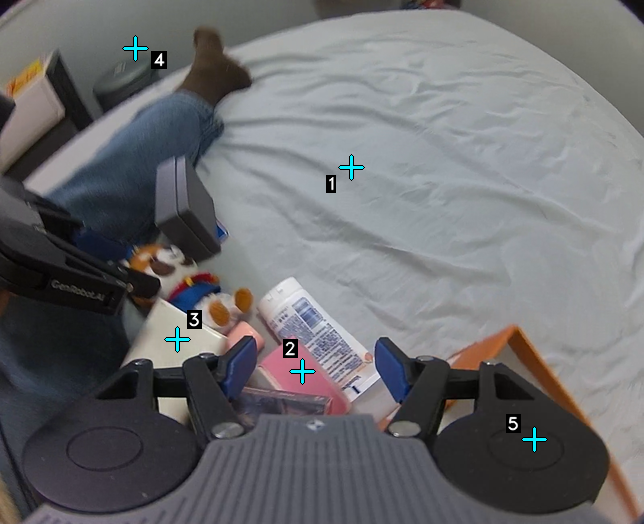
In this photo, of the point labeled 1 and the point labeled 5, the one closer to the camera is the point labeled 5.
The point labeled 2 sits 218 mm from the camera.
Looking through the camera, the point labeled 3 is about 192 mm away.
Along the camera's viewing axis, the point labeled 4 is 817 mm out.
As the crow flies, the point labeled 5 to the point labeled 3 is 207 mm.
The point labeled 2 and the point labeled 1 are 240 mm apart.
